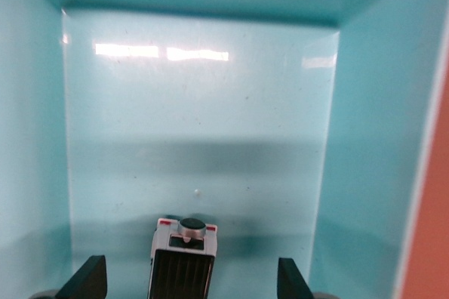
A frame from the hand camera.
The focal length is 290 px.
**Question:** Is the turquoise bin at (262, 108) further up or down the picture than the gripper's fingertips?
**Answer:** up

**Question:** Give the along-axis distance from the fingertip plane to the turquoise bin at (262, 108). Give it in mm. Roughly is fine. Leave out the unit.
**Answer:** 86

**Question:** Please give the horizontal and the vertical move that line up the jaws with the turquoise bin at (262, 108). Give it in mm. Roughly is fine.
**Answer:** 52 to the right, 92 up

